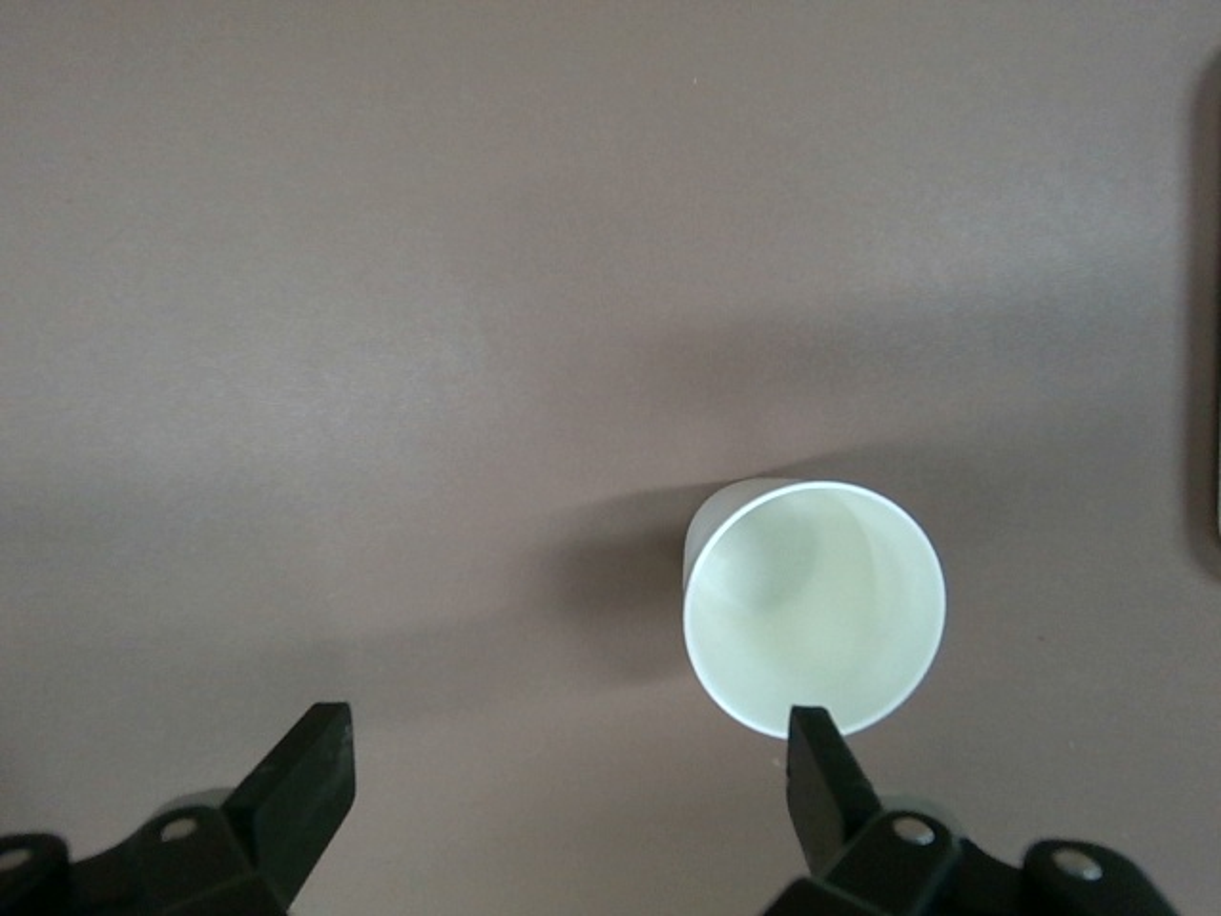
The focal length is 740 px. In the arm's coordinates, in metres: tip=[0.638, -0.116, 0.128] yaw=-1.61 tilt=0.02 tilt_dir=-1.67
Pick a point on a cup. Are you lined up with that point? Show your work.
Cup: pixel (811, 577)
Where the gripper would land: (583, 592)
Offset right in the image ≈ 0.091 m
Offset up in the image ≈ 0.006 m
Image right, in the arm's axes = (cos(yaw), sin(yaw)) = (cos(-1.61), sin(-1.61)) = (-0.039, -0.999)
Image up, in the arm's axes = (-sin(yaw), cos(yaw)) = (0.999, -0.039)
Move = offset right × image right + offset up × image up = 0.091 × (-0.039, -0.999) + 0.006 × (0.999, -0.039) = (0.002, -0.091) m
Goal = tip + move = (0.638, -0.116) + (0.002, -0.091) = (0.640, -0.207) m
Length of the move = √(0.002² + (-0.091)²) = 0.091 m
Lined up (within 0.02 m)? 0.091 ≥ 0.02, so no
